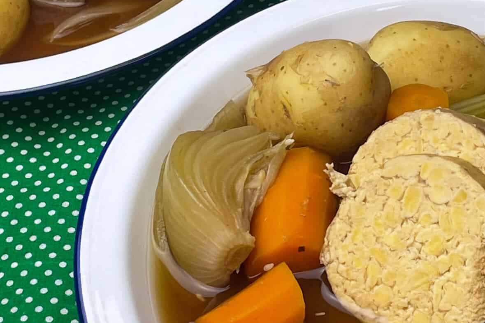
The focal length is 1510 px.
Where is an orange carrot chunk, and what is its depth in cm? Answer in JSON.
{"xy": [293, 214], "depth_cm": 49.3}
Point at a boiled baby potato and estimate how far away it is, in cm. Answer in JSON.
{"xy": [319, 95], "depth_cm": 50.6}
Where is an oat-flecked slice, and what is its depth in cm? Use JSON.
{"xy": [420, 250], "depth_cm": 47.2}
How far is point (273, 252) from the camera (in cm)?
49.1
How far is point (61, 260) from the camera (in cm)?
52.9
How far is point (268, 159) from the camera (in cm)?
50.3
